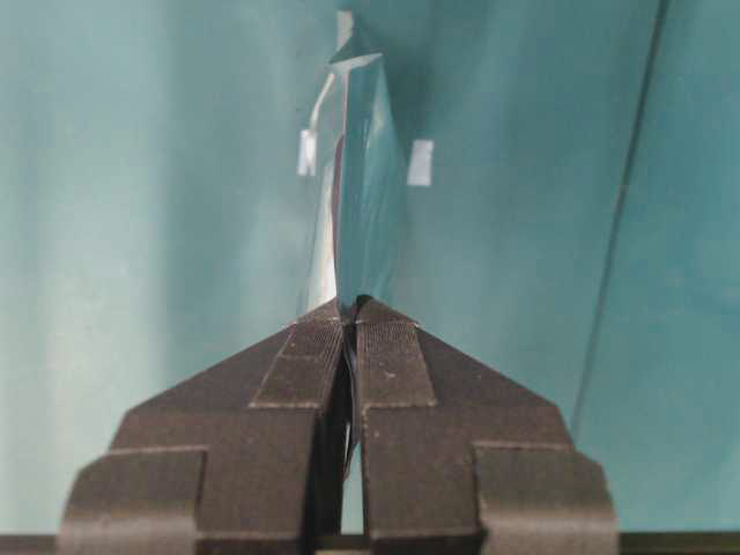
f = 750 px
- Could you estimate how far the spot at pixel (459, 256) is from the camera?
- It's roughly 31.8 cm from the lens.
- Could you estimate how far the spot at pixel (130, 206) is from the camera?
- It's roughly 29.4 cm from the lens.
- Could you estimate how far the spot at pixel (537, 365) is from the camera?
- It's roughly 34.1 cm from the lens.
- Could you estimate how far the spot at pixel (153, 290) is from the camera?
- It's roughly 30.7 cm from the lens.
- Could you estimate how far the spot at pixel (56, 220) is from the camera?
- It's roughly 29.2 cm from the lens.
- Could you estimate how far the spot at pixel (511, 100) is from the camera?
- It's roughly 29.7 cm from the lens.
